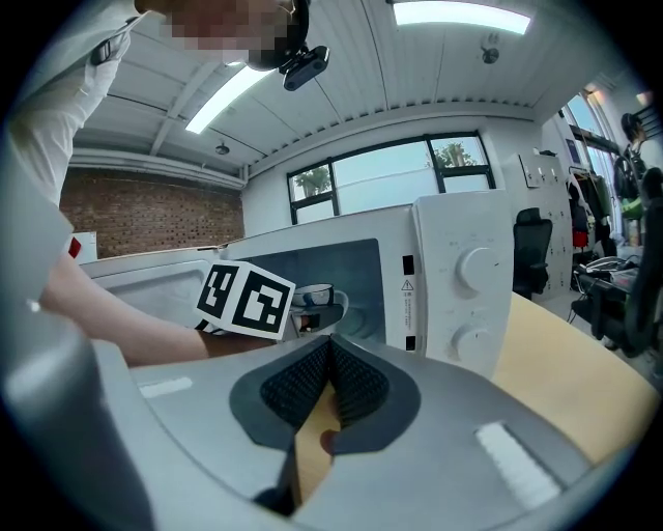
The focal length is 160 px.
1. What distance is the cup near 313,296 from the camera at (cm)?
The depth is 24.7 centimeters.
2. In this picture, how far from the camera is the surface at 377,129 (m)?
About 1.932 meters.
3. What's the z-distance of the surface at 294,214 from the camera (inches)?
Its depth is about 114.5 inches.
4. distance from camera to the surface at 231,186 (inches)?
107.4 inches.
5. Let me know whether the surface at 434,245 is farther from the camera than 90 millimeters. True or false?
true
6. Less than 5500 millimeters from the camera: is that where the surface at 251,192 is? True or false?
true
